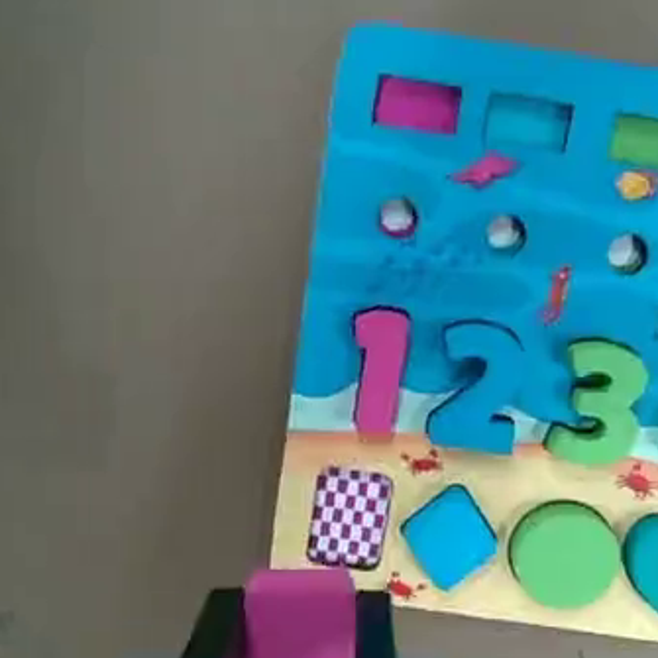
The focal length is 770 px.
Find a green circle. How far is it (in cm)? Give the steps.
Pixel: (564, 548)
Endpoints: (509, 554), (619, 554)
Apparent size = 619 - 509 = 110 px
Real size ≈ 3.5 cm
Depth = focal length · real size / apparent size = 770 · 3.5 / 110 = 24.5 cm
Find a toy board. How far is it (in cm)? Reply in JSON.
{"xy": [629, 382], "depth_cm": 22.7}
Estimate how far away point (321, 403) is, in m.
0.236
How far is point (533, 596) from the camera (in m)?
0.242
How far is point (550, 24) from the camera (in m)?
0.216
